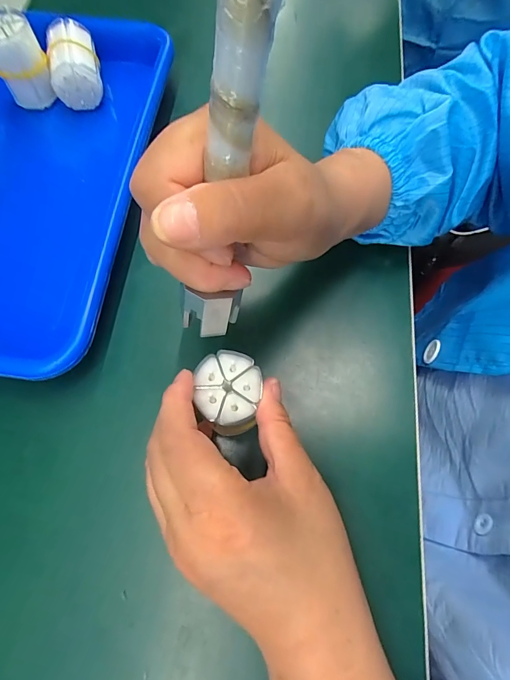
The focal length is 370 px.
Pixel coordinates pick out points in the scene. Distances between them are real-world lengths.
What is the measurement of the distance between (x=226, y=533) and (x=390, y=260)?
231 millimetres

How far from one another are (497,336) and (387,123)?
14.5 cm

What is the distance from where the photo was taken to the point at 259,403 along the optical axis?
20.0cm

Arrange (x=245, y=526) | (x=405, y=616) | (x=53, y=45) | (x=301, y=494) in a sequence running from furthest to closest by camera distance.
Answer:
(x=53, y=45) > (x=405, y=616) > (x=301, y=494) > (x=245, y=526)

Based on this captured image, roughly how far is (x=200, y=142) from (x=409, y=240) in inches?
7.58

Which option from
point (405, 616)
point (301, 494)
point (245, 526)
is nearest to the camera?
point (245, 526)

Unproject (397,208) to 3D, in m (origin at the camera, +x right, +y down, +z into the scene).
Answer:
(0.091, -0.084, 0.238)

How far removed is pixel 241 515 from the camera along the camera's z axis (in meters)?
0.148

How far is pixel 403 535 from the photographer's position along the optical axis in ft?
0.772

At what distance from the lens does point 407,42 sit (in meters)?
0.693

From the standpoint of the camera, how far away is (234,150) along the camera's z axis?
129 millimetres

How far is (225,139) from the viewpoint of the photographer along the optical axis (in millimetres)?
125

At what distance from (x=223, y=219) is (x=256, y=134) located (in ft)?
0.140

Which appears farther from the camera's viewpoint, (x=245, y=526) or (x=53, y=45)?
(x=53, y=45)

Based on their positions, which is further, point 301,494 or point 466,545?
point 466,545

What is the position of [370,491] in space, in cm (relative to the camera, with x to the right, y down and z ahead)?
(7.7, 10.1, 24.8)

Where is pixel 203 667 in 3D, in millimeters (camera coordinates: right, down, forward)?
(-28, 181, 205)

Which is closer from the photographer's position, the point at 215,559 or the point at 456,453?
the point at 215,559

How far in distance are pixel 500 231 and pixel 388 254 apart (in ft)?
0.307

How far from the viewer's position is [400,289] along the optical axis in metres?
0.297

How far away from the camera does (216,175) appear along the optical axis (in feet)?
0.445

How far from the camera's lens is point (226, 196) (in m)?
0.125

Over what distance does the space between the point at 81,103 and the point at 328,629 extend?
41.0cm
